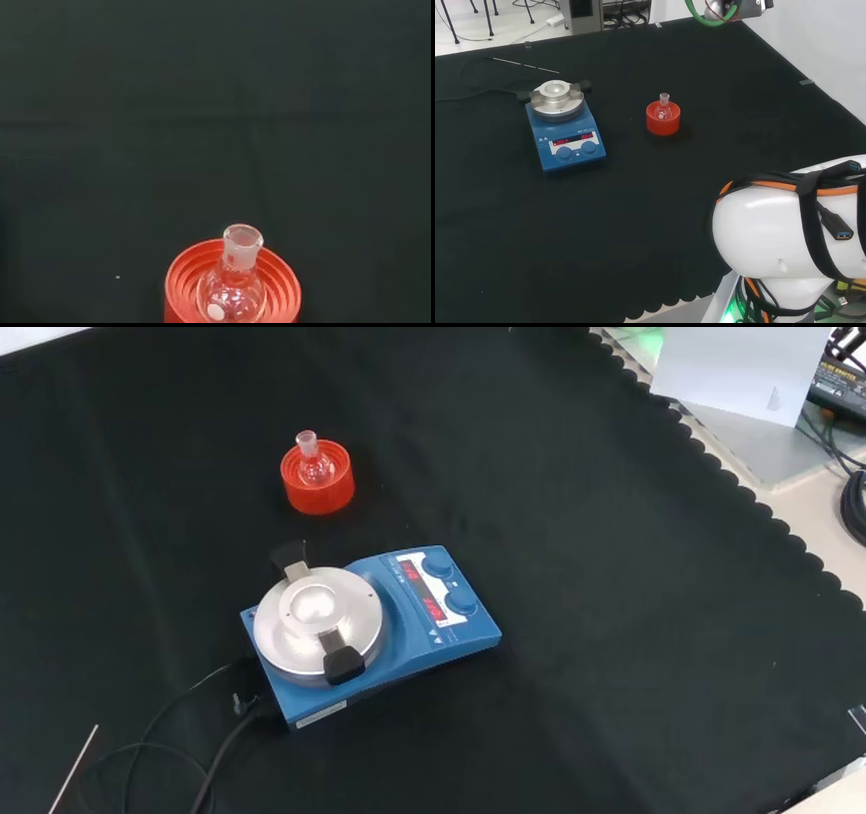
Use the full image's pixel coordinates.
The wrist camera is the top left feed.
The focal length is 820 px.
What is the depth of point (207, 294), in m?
0.573
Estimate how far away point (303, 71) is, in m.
0.868
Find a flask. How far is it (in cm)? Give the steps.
Location: (233, 288)
Edge pixels: (202, 276), (257, 276)
Size in the image = 257 - 202 = 55 px
Real size ≈ 3.8 cm
Distance from the camera = focal length × real size / size in the image = 820 × 3.8 / 55 = 56.7 cm
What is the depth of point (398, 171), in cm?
74.8
